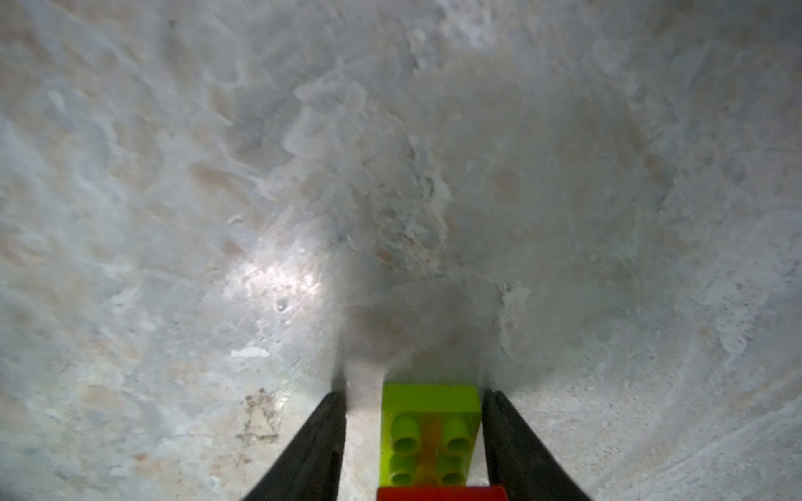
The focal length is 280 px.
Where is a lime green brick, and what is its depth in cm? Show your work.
Location: (430, 414)
Edge pixels: (381, 434), (475, 437)
Size in the image = sqrt((475 - 381)^2 + (437 - 434)^2) = 94 px
Actual size: about 2.9 cm
Depth = focal length * actual size / size in the image = 280 * 2.9 / 94 = 8.6 cm
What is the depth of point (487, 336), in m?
0.09
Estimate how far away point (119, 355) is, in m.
0.08
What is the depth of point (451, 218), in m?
0.07
